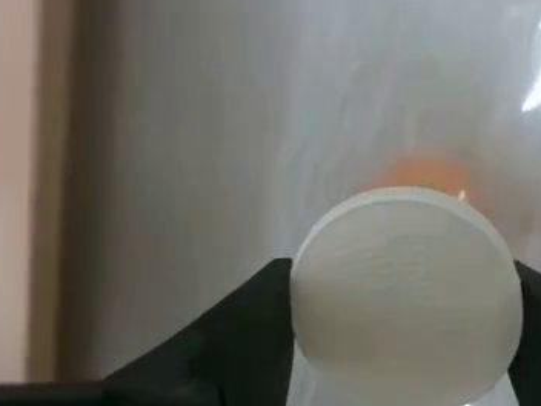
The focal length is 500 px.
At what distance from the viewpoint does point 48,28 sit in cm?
15.4

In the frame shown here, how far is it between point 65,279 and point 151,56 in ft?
0.323

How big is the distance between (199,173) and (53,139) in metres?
0.049

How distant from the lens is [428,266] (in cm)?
8.8

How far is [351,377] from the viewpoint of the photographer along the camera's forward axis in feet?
0.318

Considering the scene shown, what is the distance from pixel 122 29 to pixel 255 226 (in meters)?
0.086

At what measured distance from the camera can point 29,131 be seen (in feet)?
0.518

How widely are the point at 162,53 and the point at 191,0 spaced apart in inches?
0.84

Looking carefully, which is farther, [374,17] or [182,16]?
[182,16]

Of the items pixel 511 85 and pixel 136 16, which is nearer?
pixel 511 85

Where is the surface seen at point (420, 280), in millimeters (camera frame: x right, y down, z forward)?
(28, 14, 88)

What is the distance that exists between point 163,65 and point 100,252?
3.11 inches

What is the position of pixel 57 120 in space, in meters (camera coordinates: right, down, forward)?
(-0.065, -0.026, 0.166)

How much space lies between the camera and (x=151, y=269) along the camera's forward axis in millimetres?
206

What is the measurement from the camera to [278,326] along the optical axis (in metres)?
0.089

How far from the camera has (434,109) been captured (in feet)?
0.525

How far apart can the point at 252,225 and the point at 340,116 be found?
0.052 metres

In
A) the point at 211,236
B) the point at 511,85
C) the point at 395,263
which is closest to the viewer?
the point at 395,263

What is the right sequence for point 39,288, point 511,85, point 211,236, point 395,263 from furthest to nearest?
1. point 211,236
2. point 39,288
3. point 511,85
4. point 395,263

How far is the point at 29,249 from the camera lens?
16.7 cm

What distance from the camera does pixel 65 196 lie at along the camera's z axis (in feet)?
0.694

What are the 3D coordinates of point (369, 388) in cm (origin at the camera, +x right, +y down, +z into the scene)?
(2.0, 3.6, 9.6)

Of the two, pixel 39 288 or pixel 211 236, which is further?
pixel 211 236
